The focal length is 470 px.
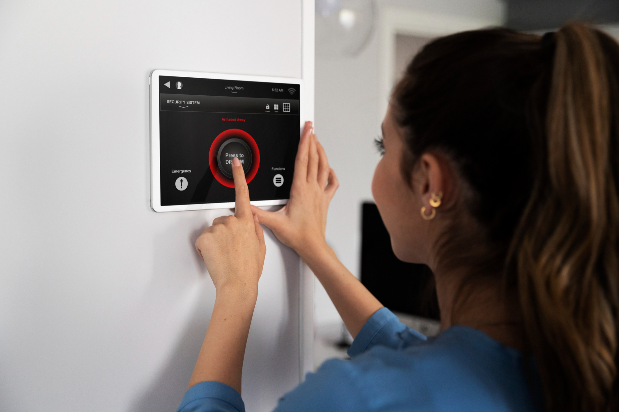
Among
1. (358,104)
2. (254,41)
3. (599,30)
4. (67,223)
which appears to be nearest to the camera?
(599,30)

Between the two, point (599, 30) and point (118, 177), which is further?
point (118, 177)

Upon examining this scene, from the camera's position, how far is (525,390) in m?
0.45

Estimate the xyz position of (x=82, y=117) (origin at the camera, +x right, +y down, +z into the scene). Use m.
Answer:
(-0.25, -0.10, 0.52)

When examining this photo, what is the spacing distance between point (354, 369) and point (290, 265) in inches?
10.3

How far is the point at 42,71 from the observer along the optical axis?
19.6 inches

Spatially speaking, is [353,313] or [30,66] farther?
[353,313]

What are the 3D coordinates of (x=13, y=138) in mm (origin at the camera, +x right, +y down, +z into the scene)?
(-307, -70, 486)

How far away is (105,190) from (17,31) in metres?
0.18

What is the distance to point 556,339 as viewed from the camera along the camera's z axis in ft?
1.35

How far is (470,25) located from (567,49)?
2654mm

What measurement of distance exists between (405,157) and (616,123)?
0.21 metres

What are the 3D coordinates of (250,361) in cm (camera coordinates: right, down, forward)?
(-8, 22, 66)

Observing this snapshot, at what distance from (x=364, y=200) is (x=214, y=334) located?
2013 mm

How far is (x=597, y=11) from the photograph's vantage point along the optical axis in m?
2.42

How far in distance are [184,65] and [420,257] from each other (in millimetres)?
379

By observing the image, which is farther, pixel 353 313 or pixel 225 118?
pixel 353 313

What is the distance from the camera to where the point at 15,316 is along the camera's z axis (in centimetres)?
51

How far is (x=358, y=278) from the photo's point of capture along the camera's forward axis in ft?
8.17

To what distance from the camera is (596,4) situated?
8.07 feet

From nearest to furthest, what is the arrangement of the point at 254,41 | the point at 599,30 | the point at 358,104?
the point at 599,30 → the point at 254,41 → the point at 358,104

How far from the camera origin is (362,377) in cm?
44

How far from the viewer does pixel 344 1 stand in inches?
62.8
